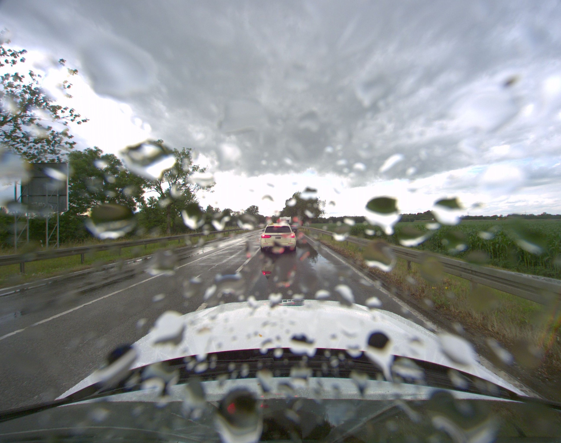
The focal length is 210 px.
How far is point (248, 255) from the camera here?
9803 millimetres

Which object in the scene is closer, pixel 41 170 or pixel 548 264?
pixel 548 264

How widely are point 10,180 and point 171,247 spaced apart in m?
10.2

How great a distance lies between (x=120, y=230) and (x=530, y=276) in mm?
41196

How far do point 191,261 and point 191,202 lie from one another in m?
58.6

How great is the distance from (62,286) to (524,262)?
2159 centimetres

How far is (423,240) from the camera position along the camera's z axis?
54.4 feet

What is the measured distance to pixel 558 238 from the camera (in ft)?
29.1

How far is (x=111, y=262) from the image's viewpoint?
29.9 feet

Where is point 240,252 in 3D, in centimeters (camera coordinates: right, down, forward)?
(-225, 165, 1075)

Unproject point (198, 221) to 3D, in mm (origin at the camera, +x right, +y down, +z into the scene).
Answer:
(-21753, 256, 53185)

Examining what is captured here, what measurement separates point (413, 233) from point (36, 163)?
25762mm

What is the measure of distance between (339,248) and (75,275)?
10.7 m

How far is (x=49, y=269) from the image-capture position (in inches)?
317

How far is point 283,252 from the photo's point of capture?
10.1m

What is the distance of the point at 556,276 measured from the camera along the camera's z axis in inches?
322

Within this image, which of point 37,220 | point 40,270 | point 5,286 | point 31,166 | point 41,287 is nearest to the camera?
point 5,286

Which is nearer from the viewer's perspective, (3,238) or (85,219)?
(3,238)

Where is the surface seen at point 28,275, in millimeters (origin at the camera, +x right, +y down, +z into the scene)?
(-8489, 1822, 6970)

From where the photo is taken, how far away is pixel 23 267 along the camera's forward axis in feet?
26.6

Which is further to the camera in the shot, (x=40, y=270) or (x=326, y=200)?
(x=326, y=200)

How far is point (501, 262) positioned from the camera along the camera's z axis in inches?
390

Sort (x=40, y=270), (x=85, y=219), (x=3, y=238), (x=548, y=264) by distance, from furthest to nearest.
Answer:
(x=85, y=219) → (x=3, y=238) → (x=548, y=264) → (x=40, y=270)
